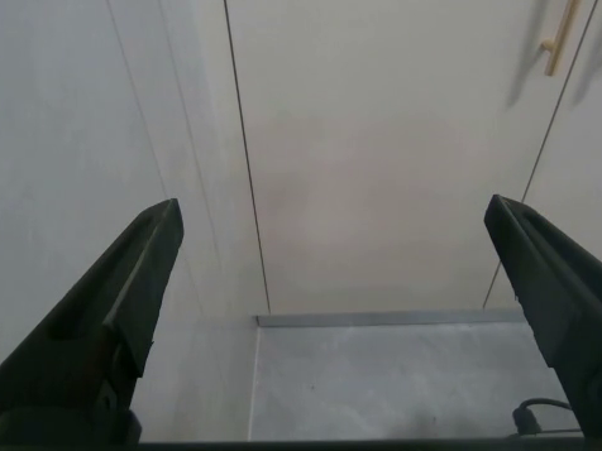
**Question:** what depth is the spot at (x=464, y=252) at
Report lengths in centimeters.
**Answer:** Roughly 66.7 cm.

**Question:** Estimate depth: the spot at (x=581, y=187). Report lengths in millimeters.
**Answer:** Somewhere near 583 mm.

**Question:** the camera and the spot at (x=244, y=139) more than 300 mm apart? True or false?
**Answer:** True.

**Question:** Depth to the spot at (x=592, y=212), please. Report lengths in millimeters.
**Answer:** About 614 mm.

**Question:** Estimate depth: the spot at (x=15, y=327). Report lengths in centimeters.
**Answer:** I'd estimate 17.2 cm.

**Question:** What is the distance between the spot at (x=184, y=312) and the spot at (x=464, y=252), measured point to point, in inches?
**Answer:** Straight line: 18.7 in.

